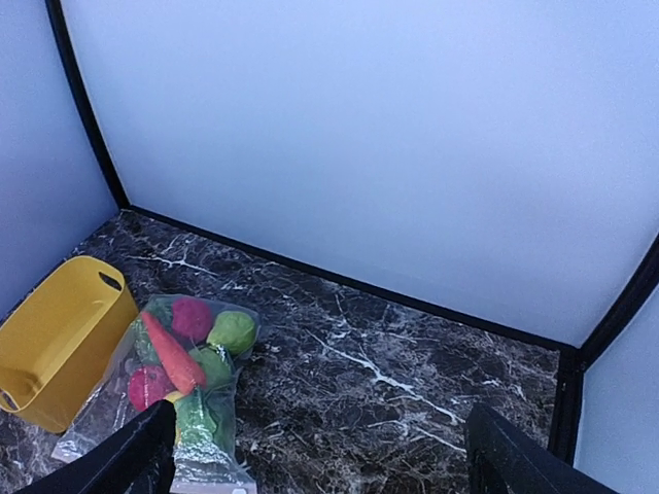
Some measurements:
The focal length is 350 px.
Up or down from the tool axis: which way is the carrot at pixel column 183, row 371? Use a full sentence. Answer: In the gripper's frame, pointing straight at the carrot at pixel column 183, row 371 requires the gripper to move down.
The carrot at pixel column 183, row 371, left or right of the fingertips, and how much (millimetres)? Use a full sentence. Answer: The lateral offset of the carrot at pixel column 183, row 371 from the gripper fingertips is 174 mm to the left.
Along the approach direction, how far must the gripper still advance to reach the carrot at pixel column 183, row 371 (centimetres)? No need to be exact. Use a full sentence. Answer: The approach depth from the fingertips to the carrot at pixel column 183, row 371 is about 24 cm.
